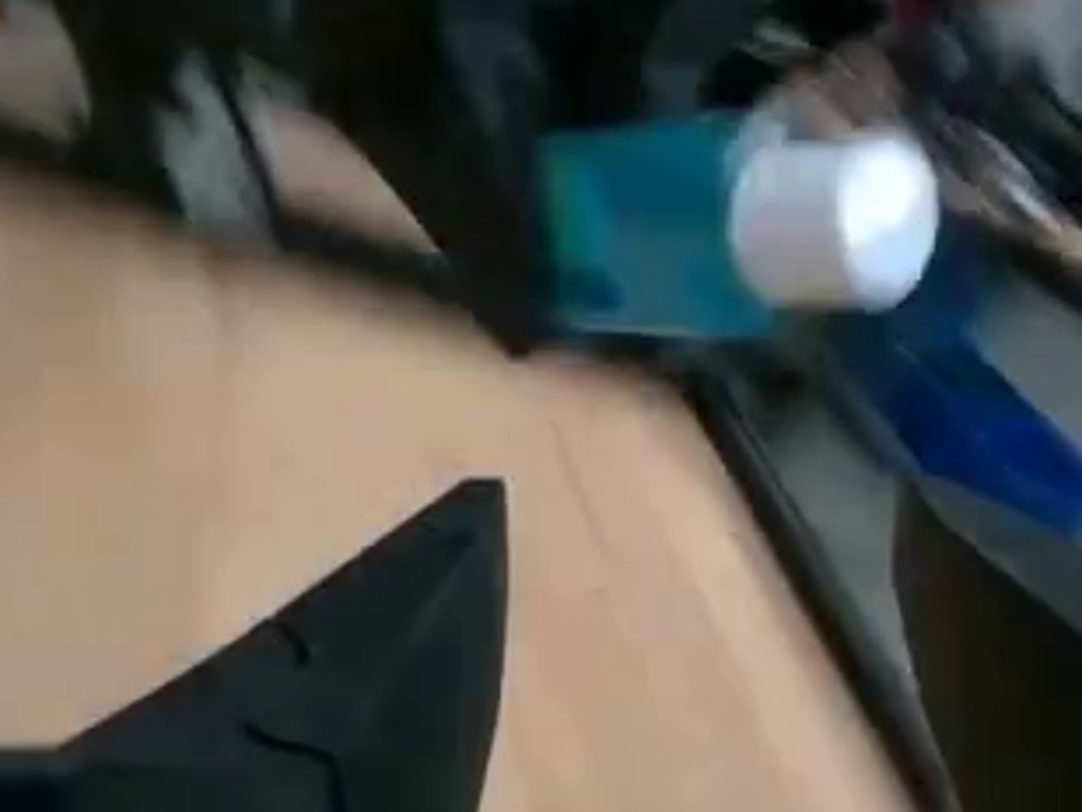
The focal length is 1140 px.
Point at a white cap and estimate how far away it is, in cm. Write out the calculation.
Pixel: (838, 211)
Endpoints: (730, 222), (936, 222)
Apparent span = 936 - 730 = 206 px
Physical span ≈ 3.2 cm
Distance = focal length · physical span / apparent span = 1140 · 3.2 / 206 = 17.7 cm
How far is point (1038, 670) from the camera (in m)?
0.078
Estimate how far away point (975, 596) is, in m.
0.088
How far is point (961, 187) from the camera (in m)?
2.731
